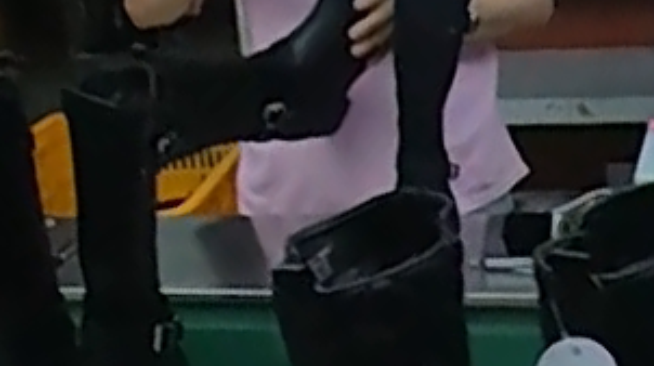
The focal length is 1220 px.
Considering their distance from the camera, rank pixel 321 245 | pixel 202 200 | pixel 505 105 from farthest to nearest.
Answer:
pixel 505 105 → pixel 202 200 → pixel 321 245

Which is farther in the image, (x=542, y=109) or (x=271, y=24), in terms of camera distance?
(x=542, y=109)

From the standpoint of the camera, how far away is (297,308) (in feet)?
1.583

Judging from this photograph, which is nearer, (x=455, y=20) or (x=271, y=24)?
(x=455, y=20)

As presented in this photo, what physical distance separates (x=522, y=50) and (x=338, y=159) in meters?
1.088

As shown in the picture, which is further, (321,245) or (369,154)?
(369,154)

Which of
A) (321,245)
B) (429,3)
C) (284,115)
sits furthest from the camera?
(284,115)

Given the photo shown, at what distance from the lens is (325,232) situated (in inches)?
23.11

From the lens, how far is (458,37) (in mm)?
1218

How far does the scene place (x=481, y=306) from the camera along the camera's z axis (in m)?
1.208

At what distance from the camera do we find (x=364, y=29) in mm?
1322

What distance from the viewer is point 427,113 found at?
1.245 meters

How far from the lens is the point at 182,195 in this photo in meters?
1.611

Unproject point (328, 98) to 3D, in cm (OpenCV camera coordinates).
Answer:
(0.1, -9.5, 138.3)

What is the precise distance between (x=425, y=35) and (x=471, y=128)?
304 mm

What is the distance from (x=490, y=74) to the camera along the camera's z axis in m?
1.538

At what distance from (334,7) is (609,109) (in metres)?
1.289

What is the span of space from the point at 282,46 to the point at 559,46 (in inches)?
52.49

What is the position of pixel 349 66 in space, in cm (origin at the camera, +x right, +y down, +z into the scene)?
(2.6, -13.1, 137.2)

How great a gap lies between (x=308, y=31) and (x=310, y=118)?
0.098 m

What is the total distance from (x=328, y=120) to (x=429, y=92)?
18.4cm

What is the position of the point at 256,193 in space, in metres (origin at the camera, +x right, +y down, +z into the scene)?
(-0.094, 0.015, 1.629)

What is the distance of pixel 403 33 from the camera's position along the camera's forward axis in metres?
1.220
